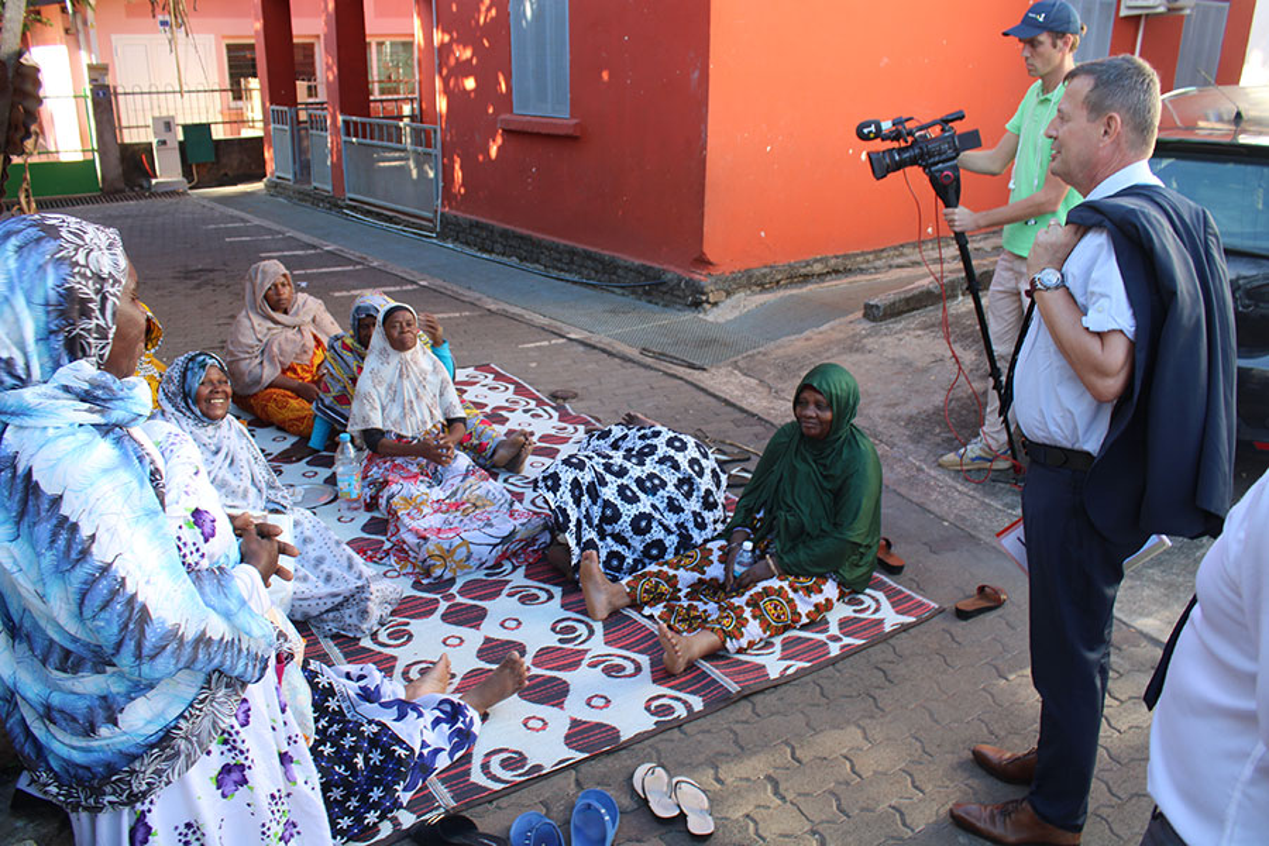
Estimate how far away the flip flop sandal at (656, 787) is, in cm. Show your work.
Endpoints: (646, 762), (662, 819)
True size ≈ 17.7 cm
Apparent size = √((662 − 646)² + (819 − 762)²) = 59 px
Focal length ≈ 940 px
Depth = focal length × true size / apparent size = 940 × 17.7 / 59 = 282.0 cm
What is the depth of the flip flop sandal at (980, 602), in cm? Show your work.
Endpoints: (953, 610), (1005, 592)
True size ≈ 22.3 cm
Apparent size = √((1005 − 953)² + (610 − 592)²) = 55 px
Depth = focal length × true size / apparent size = 940 × 22.3 / 55 = 381.1 cm
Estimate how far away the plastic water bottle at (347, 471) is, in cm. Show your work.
Endpoints: (346, 432), (348, 520)
True size ≈ 43.9 cm
Apparent size = √((348 − 346)² + (520 − 432)²) = 88 px
Depth = focal length × true size / apparent size = 940 × 43.9 / 88 = 468.9 cm
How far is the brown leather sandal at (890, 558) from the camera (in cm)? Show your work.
Endpoints: (879, 540), (902, 573)
True size ≈ 17.2 cm
Apparent size = √((902 − 879)² + (573 − 540)²) = 40 px
Depth = focal length × true size / apparent size = 940 × 17.2 / 40 = 404.2 cm
